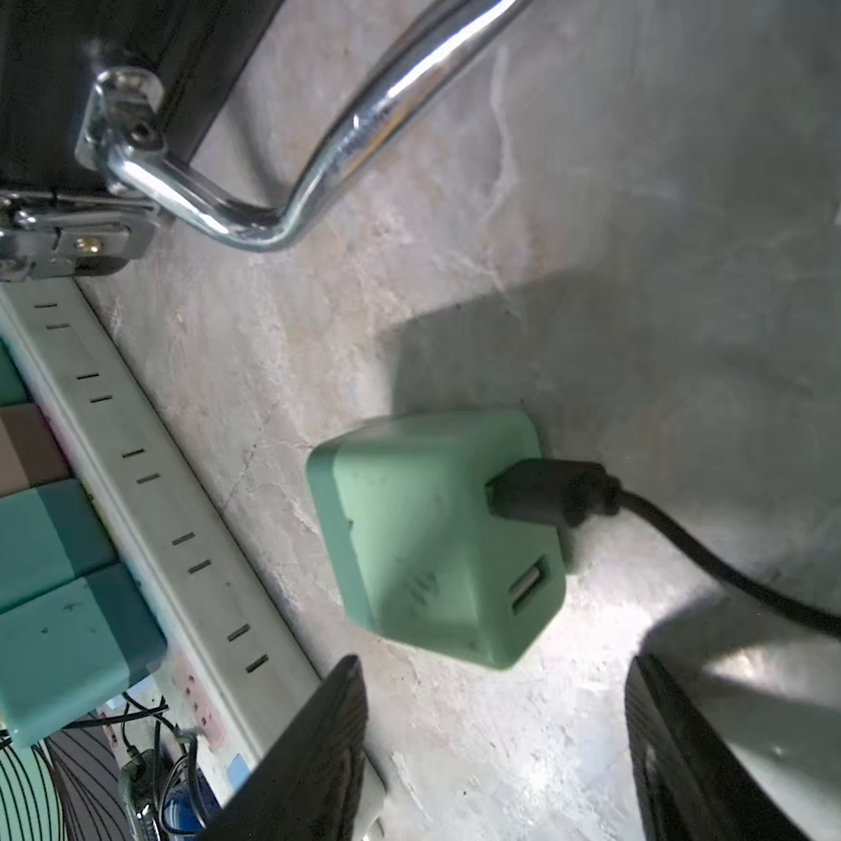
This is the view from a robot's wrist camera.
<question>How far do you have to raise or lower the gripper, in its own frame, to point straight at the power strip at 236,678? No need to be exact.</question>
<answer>Down 7 centimeters.</answer>
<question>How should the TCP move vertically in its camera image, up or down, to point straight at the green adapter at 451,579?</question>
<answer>Up.</answer>
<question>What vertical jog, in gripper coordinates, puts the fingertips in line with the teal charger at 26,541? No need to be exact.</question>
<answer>Down 3 centimeters.</answer>
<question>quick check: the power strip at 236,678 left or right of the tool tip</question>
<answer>Left.</answer>
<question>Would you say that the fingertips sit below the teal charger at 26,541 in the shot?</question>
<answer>Yes.</answer>
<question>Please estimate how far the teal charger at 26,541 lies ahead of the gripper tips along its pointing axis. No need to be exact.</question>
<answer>Approx. 8 centimeters.</answer>
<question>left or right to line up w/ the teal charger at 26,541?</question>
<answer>Left.</answer>
